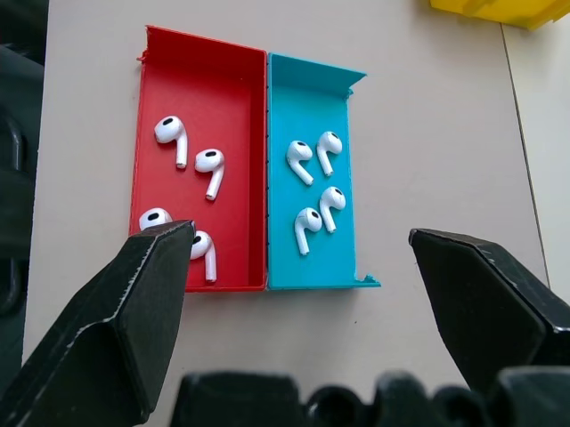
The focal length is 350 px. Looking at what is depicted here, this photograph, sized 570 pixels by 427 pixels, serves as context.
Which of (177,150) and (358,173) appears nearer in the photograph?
(177,150)

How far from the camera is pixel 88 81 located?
0.689ft

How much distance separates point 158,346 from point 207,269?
13.0 centimetres

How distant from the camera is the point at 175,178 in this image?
8.38 inches

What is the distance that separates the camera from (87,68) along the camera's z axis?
0.694 ft

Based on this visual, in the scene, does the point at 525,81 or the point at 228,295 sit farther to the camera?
the point at 525,81

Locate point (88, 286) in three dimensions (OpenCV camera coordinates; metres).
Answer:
(-0.035, 0.013, 0.063)

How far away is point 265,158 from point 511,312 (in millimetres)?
158

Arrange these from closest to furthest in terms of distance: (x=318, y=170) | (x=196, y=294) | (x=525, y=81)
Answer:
(x=196, y=294)
(x=318, y=170)
(x=525, y=81)

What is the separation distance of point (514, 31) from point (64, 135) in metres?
0.42

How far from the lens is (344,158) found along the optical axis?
0.26 meters

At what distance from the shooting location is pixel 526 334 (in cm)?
6.1

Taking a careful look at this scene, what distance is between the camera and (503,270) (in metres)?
0.07

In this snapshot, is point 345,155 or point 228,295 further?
point 345,155

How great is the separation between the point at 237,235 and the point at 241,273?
23 millimetres

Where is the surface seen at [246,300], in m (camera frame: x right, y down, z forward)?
(-0.021, 0.053, 0.213)

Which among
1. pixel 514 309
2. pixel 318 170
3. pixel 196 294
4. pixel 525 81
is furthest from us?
pixel 525 81

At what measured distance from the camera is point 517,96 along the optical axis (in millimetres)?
341

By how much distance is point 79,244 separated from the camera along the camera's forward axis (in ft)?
0.62

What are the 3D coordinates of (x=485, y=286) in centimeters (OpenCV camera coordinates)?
(4.1, 1.5, 7.0)

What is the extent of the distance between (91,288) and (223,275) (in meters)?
0.15

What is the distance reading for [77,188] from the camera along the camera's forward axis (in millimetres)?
196

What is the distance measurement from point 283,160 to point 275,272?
7.6cm
